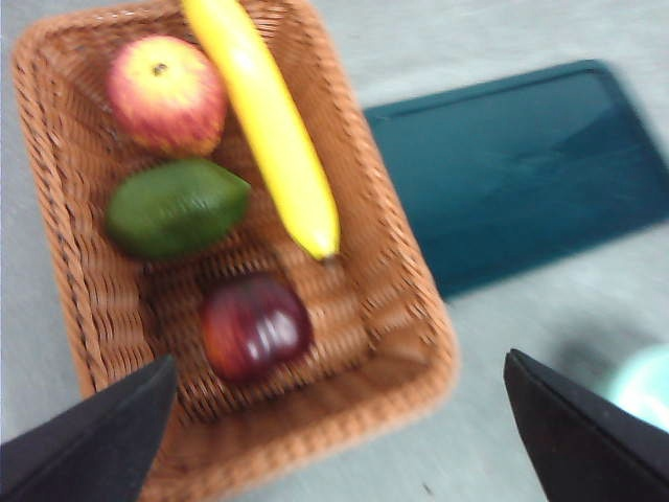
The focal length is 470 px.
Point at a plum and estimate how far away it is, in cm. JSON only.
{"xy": [253, 325], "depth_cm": 25.5}
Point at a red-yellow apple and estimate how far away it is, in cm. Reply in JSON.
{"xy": [165, 93], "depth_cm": 27.8}
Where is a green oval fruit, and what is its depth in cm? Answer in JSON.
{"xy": [176, 207], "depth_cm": 27.4}
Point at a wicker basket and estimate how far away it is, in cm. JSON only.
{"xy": [418, 303], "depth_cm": 28.4}
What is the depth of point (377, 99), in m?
0.391
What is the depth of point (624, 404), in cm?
34.7
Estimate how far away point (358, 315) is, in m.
0.325
